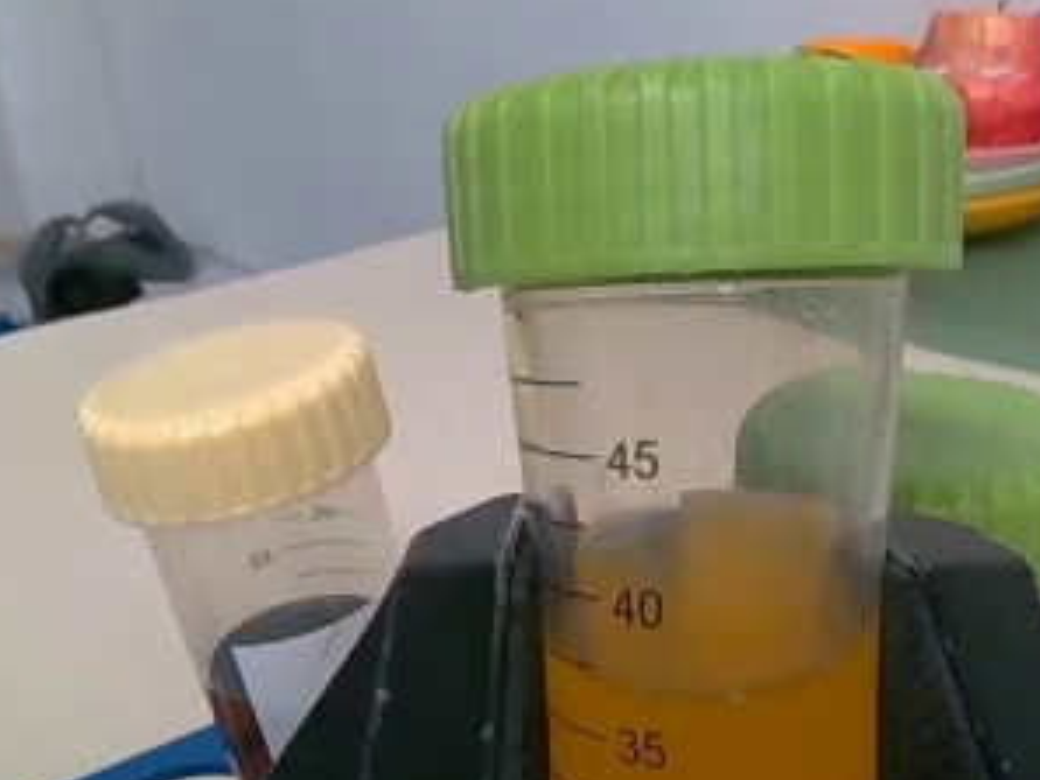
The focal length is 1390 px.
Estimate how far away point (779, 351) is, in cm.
8.2
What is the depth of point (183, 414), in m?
0.147
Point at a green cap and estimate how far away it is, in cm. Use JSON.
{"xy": [775, 162], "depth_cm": 7.4}
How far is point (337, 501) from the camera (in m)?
0.149
